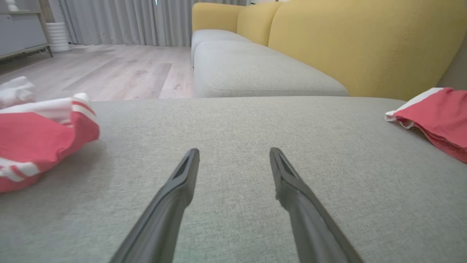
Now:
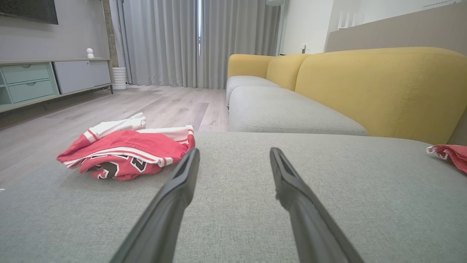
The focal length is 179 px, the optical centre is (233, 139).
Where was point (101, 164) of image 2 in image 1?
out of view
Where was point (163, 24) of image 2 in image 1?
out of view
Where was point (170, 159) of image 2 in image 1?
[30, 167]
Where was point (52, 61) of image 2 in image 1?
out of view
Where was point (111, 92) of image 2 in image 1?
[50, 56]
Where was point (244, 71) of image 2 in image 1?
[211, 25]
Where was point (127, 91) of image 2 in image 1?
[71, 53]
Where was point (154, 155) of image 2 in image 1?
[8, 157]
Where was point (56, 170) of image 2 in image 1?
out of view
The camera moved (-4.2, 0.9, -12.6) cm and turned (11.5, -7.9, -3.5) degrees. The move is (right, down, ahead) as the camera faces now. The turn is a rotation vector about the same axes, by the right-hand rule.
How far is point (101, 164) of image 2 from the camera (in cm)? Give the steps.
Match in image 1: out of view, so can't triangulate
Estimated depth ~ 26.2 cm
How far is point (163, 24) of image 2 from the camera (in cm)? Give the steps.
Match in image 1: out of view, so can't triangulate
Estimated depth ~ 329.7 cm
